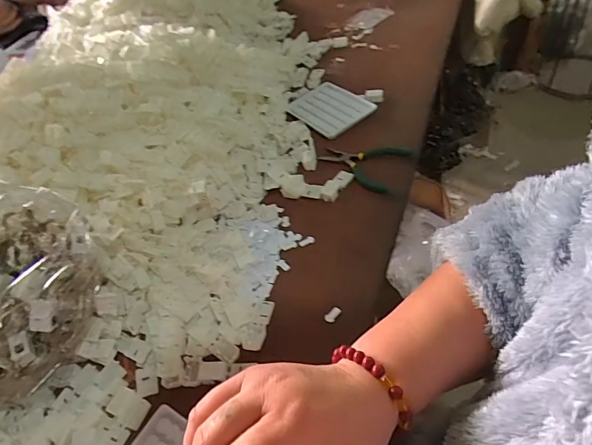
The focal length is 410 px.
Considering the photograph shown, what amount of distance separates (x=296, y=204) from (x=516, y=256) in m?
0.29

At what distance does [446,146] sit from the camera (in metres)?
1.03

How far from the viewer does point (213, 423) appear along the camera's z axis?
212 millimetres

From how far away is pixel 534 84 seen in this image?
6.505 feet

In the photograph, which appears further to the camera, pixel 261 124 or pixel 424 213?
pixel 424 213

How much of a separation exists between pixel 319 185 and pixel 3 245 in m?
0.35

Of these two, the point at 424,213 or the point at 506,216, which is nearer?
the point at 506,216

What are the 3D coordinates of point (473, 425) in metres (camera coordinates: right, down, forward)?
(0.104, 0.119, 0.240)

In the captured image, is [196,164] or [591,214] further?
[196,164]

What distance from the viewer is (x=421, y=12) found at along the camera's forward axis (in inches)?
39.65

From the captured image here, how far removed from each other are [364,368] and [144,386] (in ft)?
0.80

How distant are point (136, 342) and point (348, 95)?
0.48 meters

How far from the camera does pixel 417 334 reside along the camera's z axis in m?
0.28

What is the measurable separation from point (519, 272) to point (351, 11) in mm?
918

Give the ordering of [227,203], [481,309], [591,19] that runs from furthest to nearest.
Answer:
[591,19], [227,203], [481,309]

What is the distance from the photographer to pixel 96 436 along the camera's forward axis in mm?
366

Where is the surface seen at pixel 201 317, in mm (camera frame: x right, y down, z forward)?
(-98, 99, 427)

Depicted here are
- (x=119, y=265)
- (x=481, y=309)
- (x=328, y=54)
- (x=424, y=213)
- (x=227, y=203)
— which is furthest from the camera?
(x=424, y=213)

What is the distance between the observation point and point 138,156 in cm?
53.2

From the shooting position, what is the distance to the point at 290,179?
54.6 centimetres

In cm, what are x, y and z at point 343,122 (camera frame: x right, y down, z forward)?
(7.3, -15.3, 62.8)

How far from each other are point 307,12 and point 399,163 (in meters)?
0.66

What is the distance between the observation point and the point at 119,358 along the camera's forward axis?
0.42 metres
